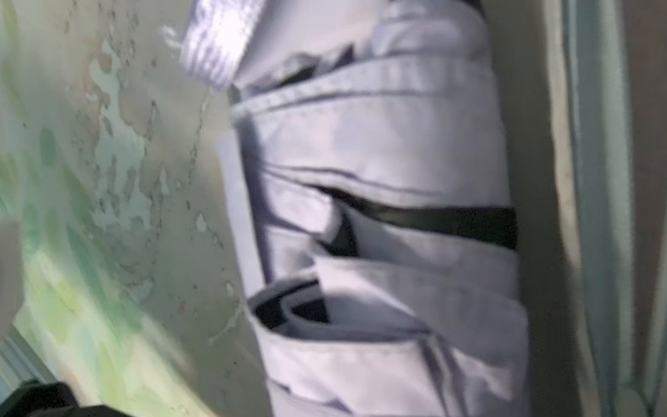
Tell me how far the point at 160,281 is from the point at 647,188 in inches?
7.96

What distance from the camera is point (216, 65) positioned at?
8.7 cm

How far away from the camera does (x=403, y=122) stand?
0.07 m

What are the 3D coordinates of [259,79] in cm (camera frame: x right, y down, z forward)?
(-1.1, -2.0, 8.1)

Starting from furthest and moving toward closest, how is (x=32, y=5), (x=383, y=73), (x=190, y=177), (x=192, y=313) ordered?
1. (x=32, y=5)
2. (x=192, y=313)
3. (x=190, y=177)
4. (x=383, y=73)

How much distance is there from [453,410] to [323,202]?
0.04 m

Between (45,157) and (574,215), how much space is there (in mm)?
277

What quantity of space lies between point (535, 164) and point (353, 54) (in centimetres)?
4.1

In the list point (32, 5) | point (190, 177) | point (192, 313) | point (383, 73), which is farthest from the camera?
point (32, 5)

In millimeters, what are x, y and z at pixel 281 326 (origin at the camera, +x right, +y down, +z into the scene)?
(-9, 19, 76)

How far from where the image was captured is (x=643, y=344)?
70 mm

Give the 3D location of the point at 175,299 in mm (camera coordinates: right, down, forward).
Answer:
(-68, 40, 209)

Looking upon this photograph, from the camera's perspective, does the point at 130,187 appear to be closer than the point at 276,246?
No

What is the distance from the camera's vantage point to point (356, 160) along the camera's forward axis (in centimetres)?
7.0

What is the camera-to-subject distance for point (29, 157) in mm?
290

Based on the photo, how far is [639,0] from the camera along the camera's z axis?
2.56 inches

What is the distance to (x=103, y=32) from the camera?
19.9cm

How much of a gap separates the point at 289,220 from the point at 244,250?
0.01m

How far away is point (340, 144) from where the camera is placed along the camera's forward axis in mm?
71

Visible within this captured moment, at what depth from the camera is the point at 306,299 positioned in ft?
0.25

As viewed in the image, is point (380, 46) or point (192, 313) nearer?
point (380, 46)

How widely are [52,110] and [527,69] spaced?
239 mm

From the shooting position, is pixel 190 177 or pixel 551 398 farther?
pixel 190 177
